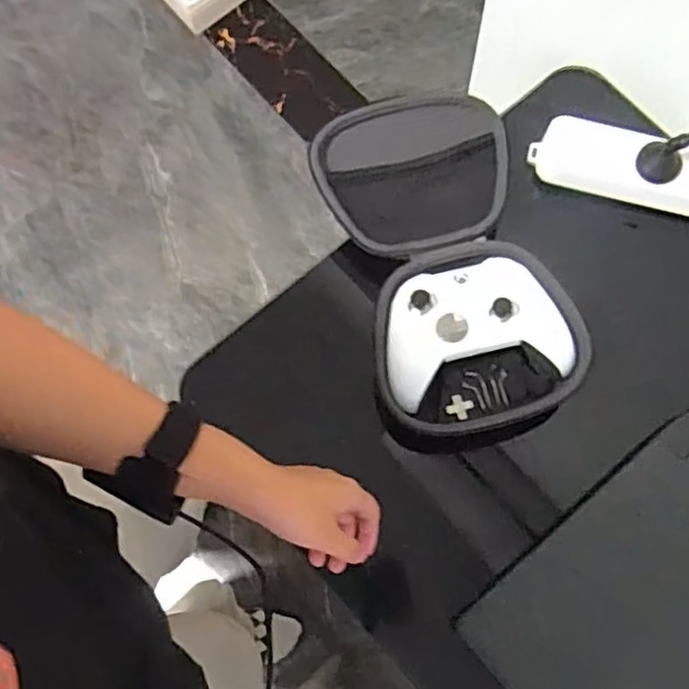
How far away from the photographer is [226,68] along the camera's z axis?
1735 mm

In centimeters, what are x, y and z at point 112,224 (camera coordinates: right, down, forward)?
(-54.4, -27.6, 169.8)

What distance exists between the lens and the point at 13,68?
1.838 metres

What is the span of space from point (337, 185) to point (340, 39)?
4.153ft

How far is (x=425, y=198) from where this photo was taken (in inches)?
24.93

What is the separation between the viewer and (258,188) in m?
1.629

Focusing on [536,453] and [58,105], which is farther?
[58,105]

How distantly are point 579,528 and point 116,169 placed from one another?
146.9cm

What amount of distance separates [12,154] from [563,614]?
1701 mm

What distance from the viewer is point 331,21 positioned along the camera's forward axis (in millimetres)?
1768

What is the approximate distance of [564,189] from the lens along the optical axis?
2.080ft

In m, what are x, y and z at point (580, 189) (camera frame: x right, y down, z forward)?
(0.214, -0.138, 0.629)

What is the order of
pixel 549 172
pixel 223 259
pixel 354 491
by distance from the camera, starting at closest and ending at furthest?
pixel 354 491 → pixel 549 172 → pixel 223 259

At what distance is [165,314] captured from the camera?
59.15 inches

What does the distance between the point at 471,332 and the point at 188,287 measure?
1.046 metres

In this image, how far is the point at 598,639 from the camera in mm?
546

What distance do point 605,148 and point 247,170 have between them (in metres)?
1.179

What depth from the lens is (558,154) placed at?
2.058ft

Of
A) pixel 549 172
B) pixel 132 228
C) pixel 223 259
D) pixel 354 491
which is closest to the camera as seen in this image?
pixel 354 491

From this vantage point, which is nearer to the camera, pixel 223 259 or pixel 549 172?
pixel 549 172

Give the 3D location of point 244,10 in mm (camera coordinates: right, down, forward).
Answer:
(-236, -801, 1786)

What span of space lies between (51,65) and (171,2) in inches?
13.24

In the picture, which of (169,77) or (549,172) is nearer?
(549,172)
